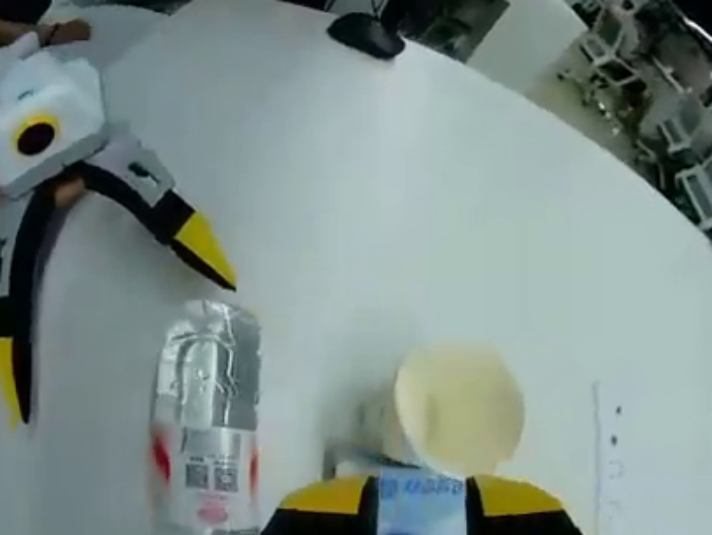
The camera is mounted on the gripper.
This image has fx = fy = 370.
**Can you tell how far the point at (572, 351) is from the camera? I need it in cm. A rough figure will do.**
It's roughly 30 centimeters from the lens.

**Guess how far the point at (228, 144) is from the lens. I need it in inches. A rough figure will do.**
Close to 12 inches.

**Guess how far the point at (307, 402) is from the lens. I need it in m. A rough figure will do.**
The point at (307, 402) sits about 0.22 meters away.

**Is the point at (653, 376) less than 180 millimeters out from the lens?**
no

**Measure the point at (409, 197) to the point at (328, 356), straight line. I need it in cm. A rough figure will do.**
That's roughly 16 centimeters.

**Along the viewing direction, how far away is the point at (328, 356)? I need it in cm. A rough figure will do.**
It's 24 centimeters away.

